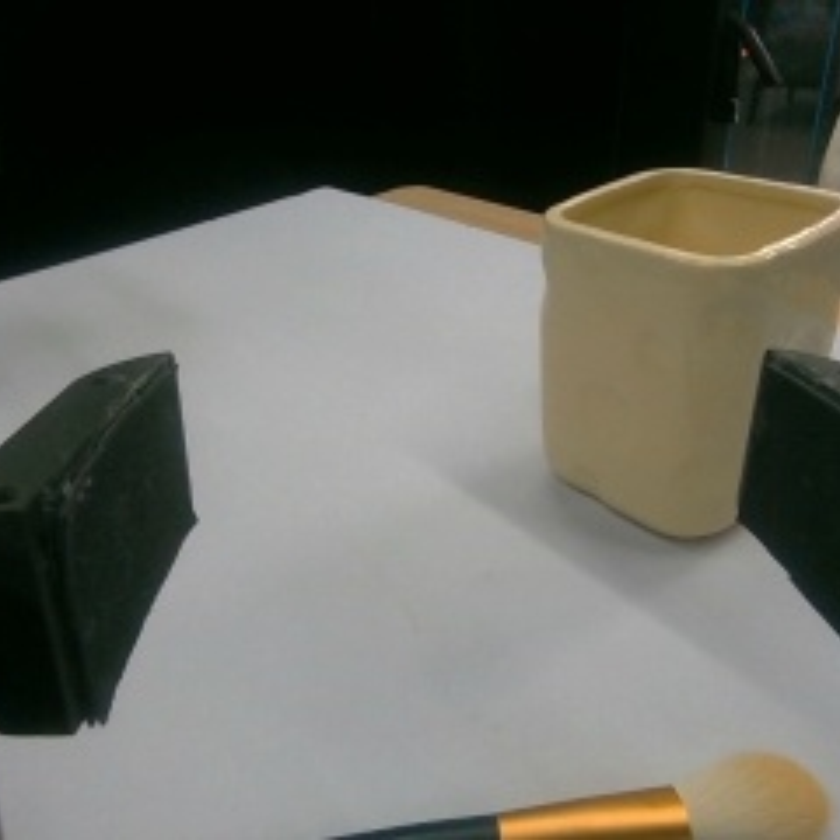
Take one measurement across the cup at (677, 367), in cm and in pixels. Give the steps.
Real size ≈ 13.6 cm
Endpoints: (650, 530), (709, 174)
Size in pixels = √((709 - 650)² + (530 - 174)²) = 361 px
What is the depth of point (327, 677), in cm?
24.0
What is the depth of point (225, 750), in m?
0.221
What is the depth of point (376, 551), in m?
0.288
